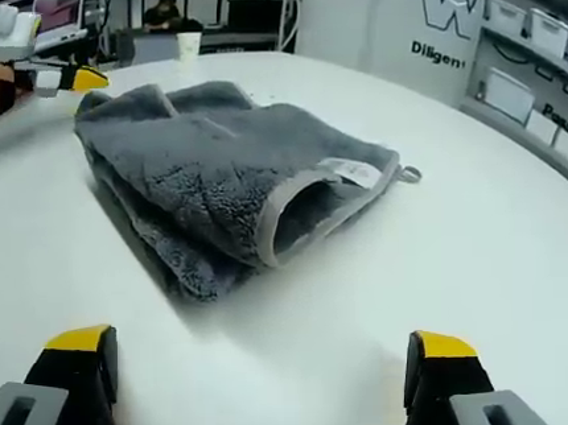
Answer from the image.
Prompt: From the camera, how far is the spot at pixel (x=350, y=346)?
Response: 13.1 cm

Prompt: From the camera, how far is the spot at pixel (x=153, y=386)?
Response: 9.8 cm

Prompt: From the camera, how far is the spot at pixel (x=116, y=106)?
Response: 20.8 cm

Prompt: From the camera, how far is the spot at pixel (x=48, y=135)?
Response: 27.0 cm

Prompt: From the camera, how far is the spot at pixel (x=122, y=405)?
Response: 8.5 cm

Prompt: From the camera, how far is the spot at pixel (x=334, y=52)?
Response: 229.7 cm

